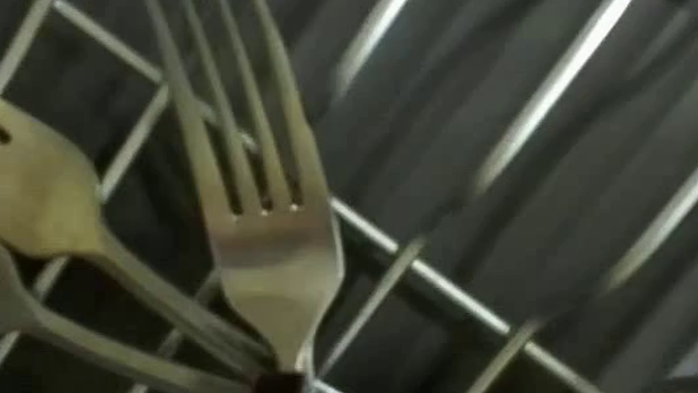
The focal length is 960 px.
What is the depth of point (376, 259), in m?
0.22
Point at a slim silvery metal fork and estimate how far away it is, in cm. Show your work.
Pixel: (271, 226)
Endpoints: (218, 267), (338, 235)
Size in pixels = sqrt((338 - 218)^2 + (267 - 235)^2) = 124 px
Actual size ≈ 2.6 cm
Distance from the camera = focal length * actual size / size in pixels = 960 * 2.6 / 124 = 20.1 cm
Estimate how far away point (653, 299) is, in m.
0.22
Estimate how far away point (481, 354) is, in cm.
22.2
